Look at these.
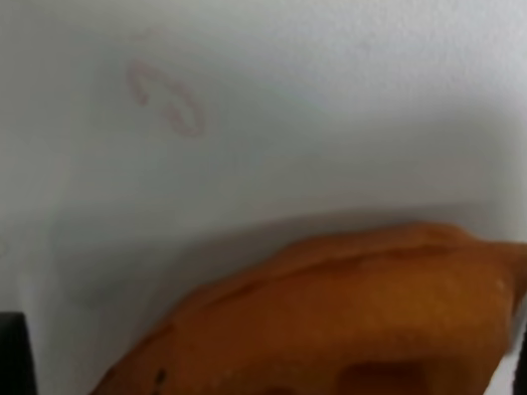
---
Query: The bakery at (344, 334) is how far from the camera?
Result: about 9.2 centimetres
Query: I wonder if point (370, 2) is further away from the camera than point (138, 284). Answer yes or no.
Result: no
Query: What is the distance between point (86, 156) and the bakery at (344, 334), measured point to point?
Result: about 5.6 centimetres
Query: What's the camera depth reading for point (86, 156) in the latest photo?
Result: about 11.0 centimetres
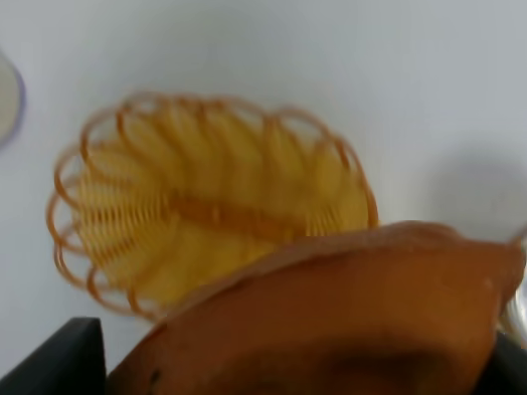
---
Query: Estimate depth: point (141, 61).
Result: about 37.3 centimetres
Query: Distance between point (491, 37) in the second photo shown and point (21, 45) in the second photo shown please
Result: about 28.9 centimetres
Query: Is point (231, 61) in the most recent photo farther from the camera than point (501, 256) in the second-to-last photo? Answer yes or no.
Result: yes
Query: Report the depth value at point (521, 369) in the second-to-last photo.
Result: about 12.4 centimetres
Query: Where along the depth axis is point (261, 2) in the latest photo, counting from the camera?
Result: about 35.7 centimetres
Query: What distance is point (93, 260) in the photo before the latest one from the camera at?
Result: about 12.1 centimetres
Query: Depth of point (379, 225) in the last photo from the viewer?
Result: about 32.2 centimetres
